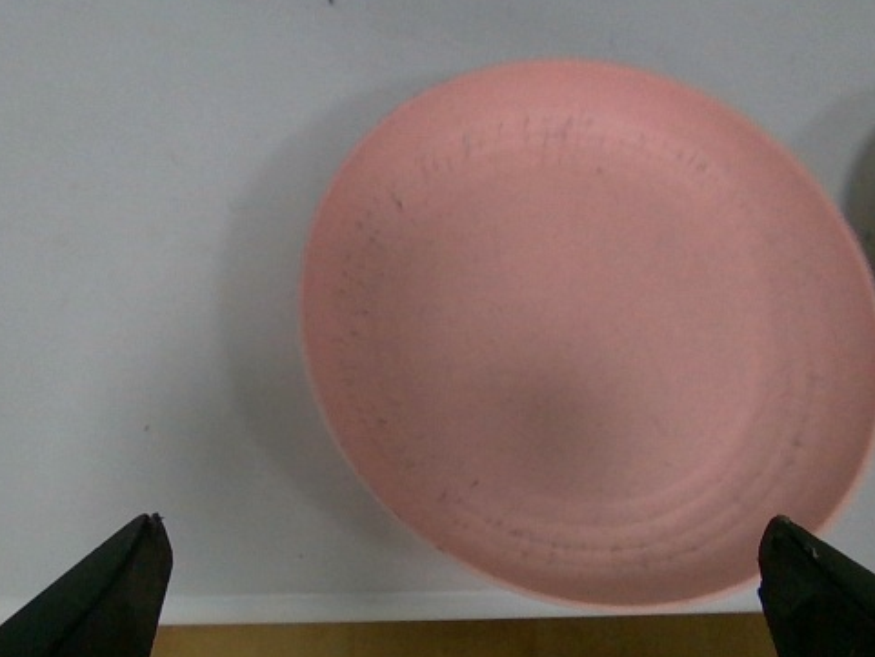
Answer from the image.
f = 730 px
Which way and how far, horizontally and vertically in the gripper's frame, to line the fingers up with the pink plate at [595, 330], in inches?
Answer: Aligning the claw with the pink plate at [595, 330] in the gripper frame takes 3.1 in to the right and 2.6 in down.
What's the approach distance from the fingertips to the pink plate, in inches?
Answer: Roughly 7.4 in.
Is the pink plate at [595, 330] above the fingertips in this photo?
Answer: Yes.
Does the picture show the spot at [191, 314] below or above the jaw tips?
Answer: The spot at [191, 314] appears above the jaw tips in the picture.
